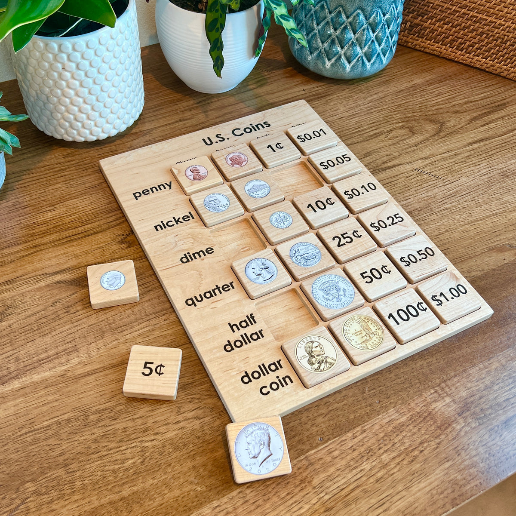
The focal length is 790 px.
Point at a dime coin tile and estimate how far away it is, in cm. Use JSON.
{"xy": [112, 284], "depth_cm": 53.6}
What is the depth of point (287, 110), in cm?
66.1
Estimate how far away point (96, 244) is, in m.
0.57
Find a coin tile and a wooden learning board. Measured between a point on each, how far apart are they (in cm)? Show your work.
Coin tile: at (315, 356), depth: about 50.6 cm
Wooden learning board: at (286, 258), depth: about 55.1 cm
Offset across the image: about 6.5 cm
Depth offset = 55.1 - 50.6 = 4.5 cm
Distance = sqrt(offset across the image^2 + depth offset^2) = sqrt(6.5^2 + 4.5^2) = 7.9 cm
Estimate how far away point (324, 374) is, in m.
0.50
